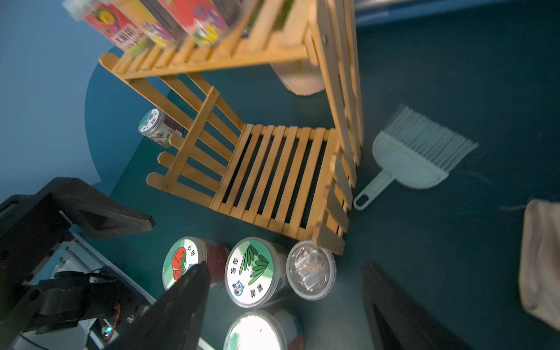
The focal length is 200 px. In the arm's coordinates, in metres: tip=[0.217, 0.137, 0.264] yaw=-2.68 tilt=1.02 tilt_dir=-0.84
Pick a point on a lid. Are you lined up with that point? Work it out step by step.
Lid: pixel (310, 263)
Where the gripper would land if lowered straight down: (346, 278)
Gap right in the image: about -0.041 m
Gap up in the image: about 0.018 m
Image right, in the arm's axes = (cos(yaw), sin(yaw)) = (cos(-2.68), sin(-2.68)) = (-0.895, -0.445)
Image up, in the arm's axes = (-sin(yaw), cos(yaw)) = (0.445, -0.895)
Move = gap right * image right + gap up * image up = -0.041 * (-0.895, -0.445) + 0.018 * (0.445, -0.895) = (0.045, 0.002) m
Target = tip + move = (0.217, 0.137) + (0.045, 0.002) = (0.262, 0.139) m
Distance to move = sqrt(0.045^2 + 0.002^2) = 0.045 m
Lined up (within 0.02 m)? 0.045 >= 0.02, so no
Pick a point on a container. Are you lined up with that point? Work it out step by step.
Container: pixel (191, 250)
Where the gripper would land if lowered straight down: (346, 278)
Gap right in the image: about -0.242 m
Gap up in the image: about 0.038 m
Image right, in the arm's axes = (cos(yaw), sin(yaw)) = (cos(-2.68), sin(-2.68)) = (-0.895, -0.445)
Image up, in the arm's axes = (-sin(yaw), cos(yaw)) = (0.445, -0.895)
Move = gap right * image right + gap up * image up = -0.242 * (-0.895, -0.445) + 0.038 * (0.445, -0.895) = (0.234, 0.074) m
Target = tip + move = (0.217, 0.137) + (0.234, 0.074) = (0.451, 0.211) m
Distance to move = sqrt(0.234^2 + 0.074^2) = 0.245 m
Lined up (within 0.02 m)? 0.245 >= 0.02, so no
